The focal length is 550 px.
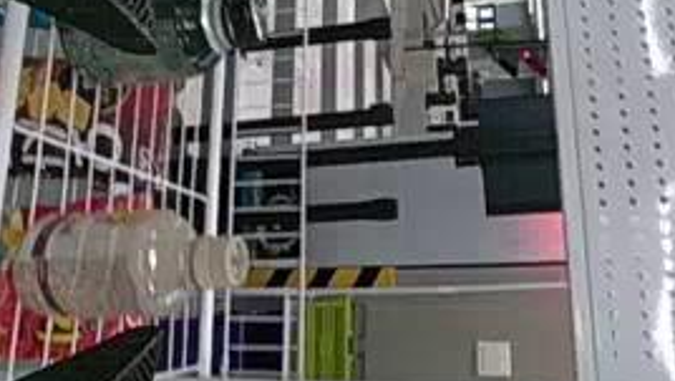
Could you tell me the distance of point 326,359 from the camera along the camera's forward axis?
182.3cm

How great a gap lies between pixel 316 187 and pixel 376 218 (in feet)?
2.316

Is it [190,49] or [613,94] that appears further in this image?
[613,94]

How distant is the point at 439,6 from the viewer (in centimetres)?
868.3

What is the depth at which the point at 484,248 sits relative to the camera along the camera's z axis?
6.880ft

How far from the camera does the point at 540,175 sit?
4.633 feet

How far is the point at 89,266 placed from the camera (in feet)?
1.021

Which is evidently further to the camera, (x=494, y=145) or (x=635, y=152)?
(x=494, y=145)

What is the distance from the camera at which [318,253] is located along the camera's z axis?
7.486 feet

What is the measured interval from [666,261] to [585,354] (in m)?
0.103

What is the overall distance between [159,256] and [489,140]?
1.196 metres

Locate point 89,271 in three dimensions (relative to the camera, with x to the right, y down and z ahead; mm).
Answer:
(-136, 44, 311)

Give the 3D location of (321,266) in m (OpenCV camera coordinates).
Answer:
(-0.063, 0.311, 2.269)

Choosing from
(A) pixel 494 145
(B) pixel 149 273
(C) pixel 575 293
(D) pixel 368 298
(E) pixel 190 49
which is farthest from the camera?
(D) pixel 368 298

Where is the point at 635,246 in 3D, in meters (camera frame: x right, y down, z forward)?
(0.252, 0.047, 0.444)

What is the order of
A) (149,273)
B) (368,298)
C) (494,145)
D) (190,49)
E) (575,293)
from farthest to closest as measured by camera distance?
(368,298), (494,145), (575,293), (190,49), (149,273)

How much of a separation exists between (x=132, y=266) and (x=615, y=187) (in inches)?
15.21

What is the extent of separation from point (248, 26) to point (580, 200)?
0.311m

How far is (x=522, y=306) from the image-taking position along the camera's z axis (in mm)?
1970

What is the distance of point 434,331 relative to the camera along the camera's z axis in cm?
203.9

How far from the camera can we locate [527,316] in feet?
6.422

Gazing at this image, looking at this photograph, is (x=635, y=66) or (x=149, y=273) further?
(x=635, y=66)

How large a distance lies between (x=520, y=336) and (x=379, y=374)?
1.785 feet
